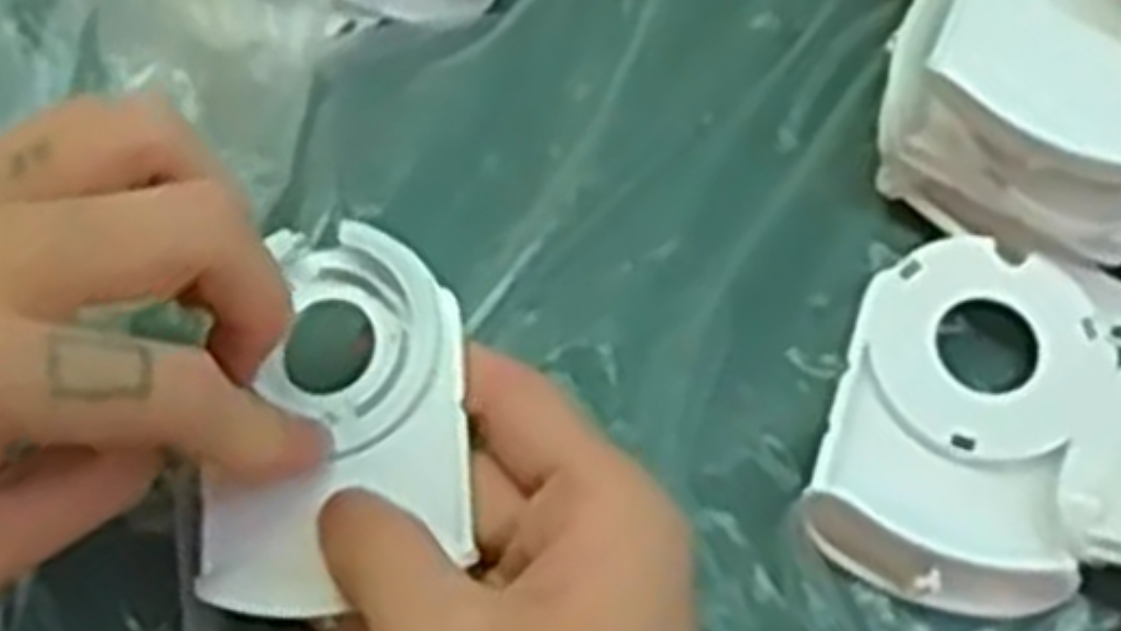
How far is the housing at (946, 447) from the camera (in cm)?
38.2
